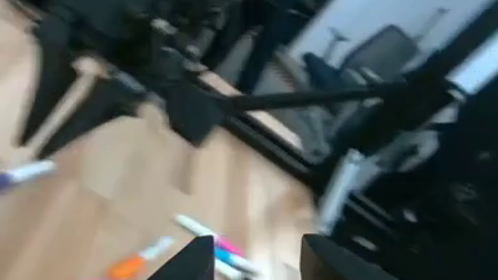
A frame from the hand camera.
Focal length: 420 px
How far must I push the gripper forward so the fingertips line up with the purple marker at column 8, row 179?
About 223 millimeters

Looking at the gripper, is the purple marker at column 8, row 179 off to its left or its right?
Left

